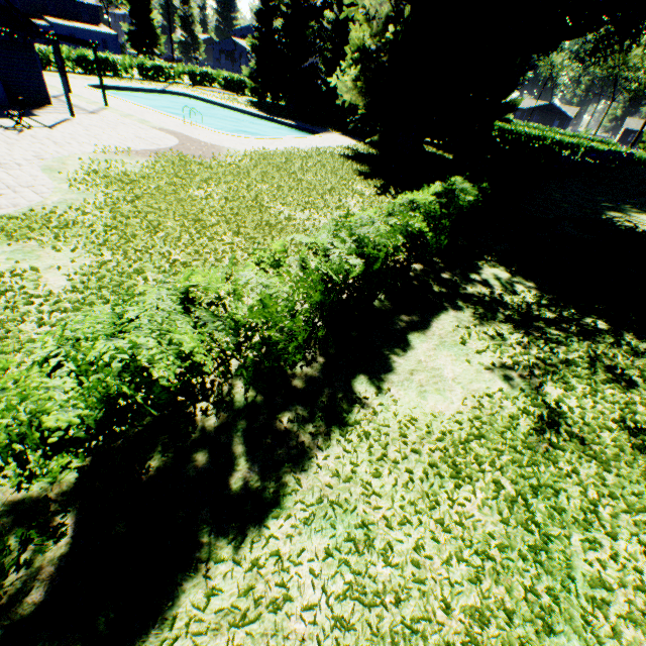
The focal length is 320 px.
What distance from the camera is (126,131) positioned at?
646 inches

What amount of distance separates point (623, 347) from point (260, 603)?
7.79 m

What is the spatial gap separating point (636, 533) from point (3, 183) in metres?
15.2

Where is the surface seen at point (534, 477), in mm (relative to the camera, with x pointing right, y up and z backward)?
(2571, -1884, -3928)

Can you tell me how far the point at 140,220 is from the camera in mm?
8633

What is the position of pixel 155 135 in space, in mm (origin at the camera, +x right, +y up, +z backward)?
(-8631, 9674, -16688)

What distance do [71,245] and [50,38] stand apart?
15856 millimetres

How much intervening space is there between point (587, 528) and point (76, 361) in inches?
207

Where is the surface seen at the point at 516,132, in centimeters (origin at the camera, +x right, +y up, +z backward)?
(2977, 2931, -4975)

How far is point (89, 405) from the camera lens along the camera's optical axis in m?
2.47

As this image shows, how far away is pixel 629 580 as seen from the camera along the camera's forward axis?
312cm

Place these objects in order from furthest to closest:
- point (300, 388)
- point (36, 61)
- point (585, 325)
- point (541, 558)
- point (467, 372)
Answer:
point (36, 61) > point (585, 325) > point (467, 372) > point (300, 388) > point (541, 558)

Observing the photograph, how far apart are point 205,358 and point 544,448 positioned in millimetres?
4807

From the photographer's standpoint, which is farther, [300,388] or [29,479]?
[300,388]

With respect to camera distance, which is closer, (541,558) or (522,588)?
(522,588)

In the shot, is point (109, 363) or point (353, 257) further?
point (353, 257)

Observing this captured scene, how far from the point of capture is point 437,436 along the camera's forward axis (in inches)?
170

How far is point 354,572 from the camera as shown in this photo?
2.98m

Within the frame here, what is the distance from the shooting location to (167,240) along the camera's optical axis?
26.1ft

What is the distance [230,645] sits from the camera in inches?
101

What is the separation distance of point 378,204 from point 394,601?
41.8 feet

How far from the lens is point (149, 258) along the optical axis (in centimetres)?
720

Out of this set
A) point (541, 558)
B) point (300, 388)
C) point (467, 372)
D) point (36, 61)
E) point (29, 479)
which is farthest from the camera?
point (36, 61)
